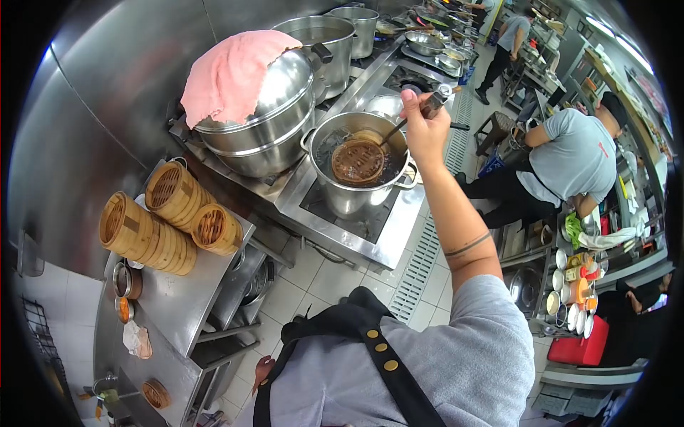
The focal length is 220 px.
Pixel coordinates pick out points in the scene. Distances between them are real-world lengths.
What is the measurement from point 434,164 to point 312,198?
1.743ft

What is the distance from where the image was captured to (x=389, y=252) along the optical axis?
0.752m

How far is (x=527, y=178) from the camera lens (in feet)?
2.787

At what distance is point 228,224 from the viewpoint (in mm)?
588

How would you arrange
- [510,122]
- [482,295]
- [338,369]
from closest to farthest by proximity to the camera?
[338,369]
[482,295]
[510,122]

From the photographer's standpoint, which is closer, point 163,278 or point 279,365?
point 279,365

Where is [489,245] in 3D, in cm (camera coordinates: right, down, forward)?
(26.1, 6.3, 33.9)

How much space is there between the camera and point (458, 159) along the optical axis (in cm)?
191.0

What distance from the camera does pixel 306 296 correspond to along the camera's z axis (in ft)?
4.728

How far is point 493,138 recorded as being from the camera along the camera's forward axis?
1.722m

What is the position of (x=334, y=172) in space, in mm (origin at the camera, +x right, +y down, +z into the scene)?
(-32, -105, 585)

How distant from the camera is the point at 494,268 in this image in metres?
0.328

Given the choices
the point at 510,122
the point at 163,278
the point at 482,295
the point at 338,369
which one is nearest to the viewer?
the point at 338,369

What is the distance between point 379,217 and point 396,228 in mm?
77

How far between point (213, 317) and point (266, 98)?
110.8 centimetres

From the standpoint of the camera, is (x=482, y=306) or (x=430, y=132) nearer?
(x=482, y=306)

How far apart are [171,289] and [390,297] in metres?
1.351

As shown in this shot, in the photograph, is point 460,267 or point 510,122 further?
point 510,122

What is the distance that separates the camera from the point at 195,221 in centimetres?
59.3

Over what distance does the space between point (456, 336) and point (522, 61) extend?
3523mm

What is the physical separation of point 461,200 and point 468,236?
0.221ft

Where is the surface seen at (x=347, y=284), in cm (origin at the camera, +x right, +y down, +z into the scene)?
(0.7, 51.1, 146.5)

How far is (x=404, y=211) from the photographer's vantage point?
805mm
